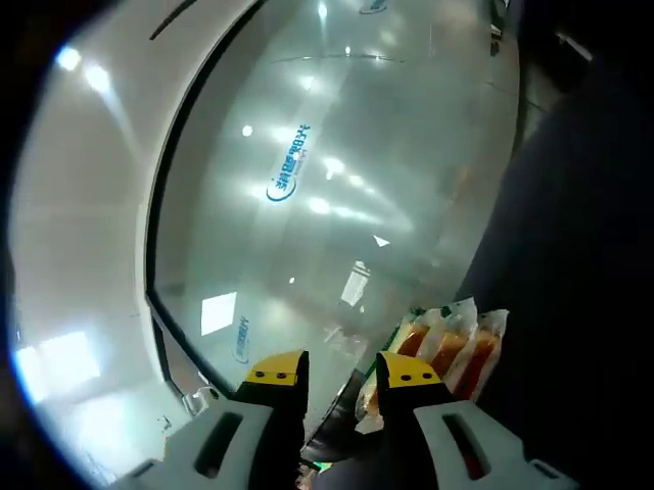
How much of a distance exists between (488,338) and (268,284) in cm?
59.1

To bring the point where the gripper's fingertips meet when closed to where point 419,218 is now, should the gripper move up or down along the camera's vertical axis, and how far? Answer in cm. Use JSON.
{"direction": "up", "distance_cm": 12.5}

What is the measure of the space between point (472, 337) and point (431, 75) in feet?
2.048

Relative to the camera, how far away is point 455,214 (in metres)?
0.431

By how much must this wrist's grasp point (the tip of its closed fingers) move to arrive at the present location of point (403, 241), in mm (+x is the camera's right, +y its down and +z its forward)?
(139, -75, 351)

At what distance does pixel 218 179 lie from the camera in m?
0.697

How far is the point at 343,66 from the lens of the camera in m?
0.490

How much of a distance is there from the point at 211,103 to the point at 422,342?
1.187 m

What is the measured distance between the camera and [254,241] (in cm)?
63.6

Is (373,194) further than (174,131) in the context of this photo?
No

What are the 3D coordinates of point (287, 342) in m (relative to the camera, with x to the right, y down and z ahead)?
(-0.154, 0.288, 0.619)

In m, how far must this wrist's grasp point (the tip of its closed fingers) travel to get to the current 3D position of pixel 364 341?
0.446

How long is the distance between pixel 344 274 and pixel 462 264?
28.4cm

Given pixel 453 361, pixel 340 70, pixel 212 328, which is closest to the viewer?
pixel 453 361

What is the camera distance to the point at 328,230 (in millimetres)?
543

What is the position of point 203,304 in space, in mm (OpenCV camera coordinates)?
(-572, 236, 783)

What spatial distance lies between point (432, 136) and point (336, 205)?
298mm

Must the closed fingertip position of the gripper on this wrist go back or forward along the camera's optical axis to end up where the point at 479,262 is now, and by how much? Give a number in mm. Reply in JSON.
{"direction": "forward", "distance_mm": 229}

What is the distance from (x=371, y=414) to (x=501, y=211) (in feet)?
1.287

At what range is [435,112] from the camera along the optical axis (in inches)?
16.49

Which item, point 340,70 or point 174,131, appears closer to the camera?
point 340,70

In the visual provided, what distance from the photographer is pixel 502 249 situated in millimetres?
262

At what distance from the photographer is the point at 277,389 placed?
0.070 metres

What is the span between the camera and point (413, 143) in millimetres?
450

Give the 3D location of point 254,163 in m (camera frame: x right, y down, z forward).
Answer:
(-0.264, -0.277, 0.622)

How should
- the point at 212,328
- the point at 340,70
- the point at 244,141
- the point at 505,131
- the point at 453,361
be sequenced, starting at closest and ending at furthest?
the point at 453,361 → the point at 505,131 → the point at 340,70 → the point at 244,141 → the point at 212,328

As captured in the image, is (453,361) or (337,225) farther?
(337,225)
